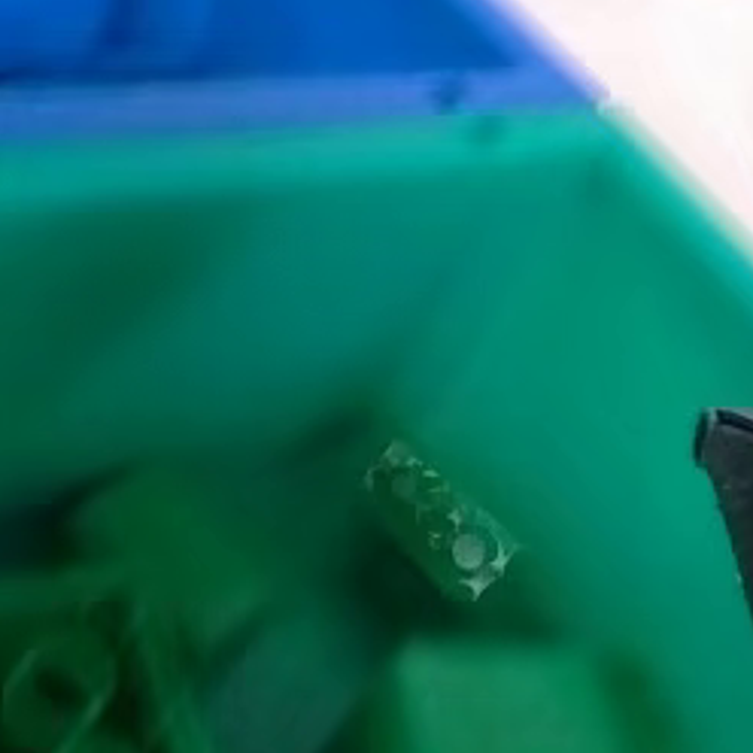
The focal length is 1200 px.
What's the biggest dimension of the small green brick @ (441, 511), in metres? Best guess, 0.032 metres.
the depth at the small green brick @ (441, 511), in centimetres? That's 22.5 centimetres.
